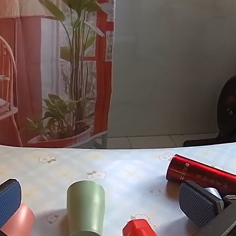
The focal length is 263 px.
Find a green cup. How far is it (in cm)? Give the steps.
Location: (85, 212)
Opposite edges: (67, 213), (104, 213)
Size in pixels = 104 - 67 = 37 px
True size: about 6.1 cm
Depth = focal length * true size / size in pixels = 263 * 6.1 / 37 = 43.4 cm
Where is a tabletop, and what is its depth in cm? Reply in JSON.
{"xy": [138, 160], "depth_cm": 64.0}
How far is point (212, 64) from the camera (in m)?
1.54
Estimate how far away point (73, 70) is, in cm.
109.1
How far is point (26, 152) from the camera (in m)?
0.64
